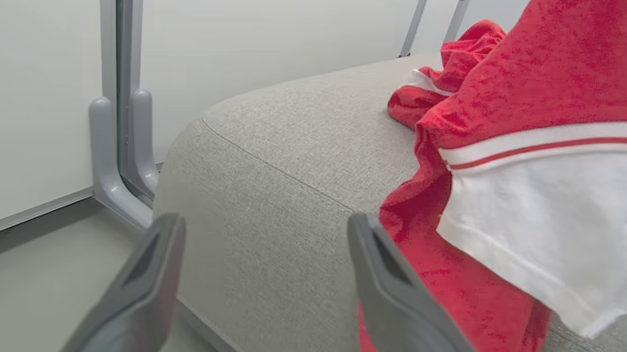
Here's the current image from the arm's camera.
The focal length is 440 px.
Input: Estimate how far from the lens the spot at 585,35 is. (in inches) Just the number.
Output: 10.4
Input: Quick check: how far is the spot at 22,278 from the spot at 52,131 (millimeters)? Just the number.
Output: 235
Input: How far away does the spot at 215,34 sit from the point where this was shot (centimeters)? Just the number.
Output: 82.1
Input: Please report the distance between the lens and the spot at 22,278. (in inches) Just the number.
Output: 24.8
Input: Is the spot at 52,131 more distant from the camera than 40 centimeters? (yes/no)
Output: Yes.
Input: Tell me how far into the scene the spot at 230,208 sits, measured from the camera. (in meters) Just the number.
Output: 0.424
